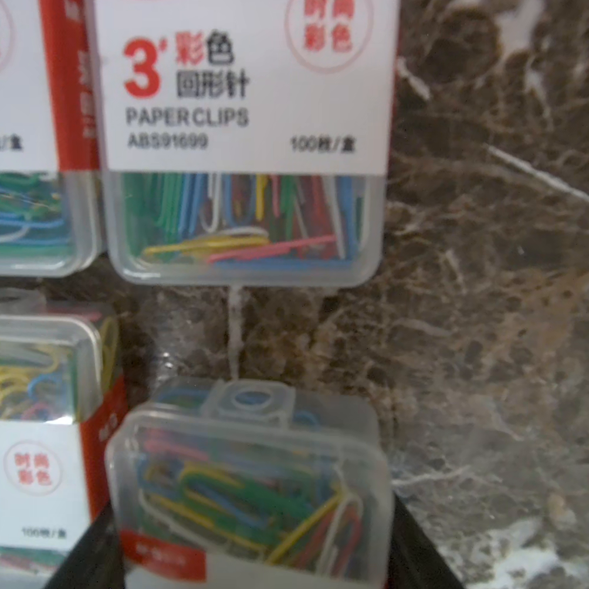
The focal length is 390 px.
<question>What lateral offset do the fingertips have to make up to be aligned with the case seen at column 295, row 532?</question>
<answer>Right: 7 mm</answer>
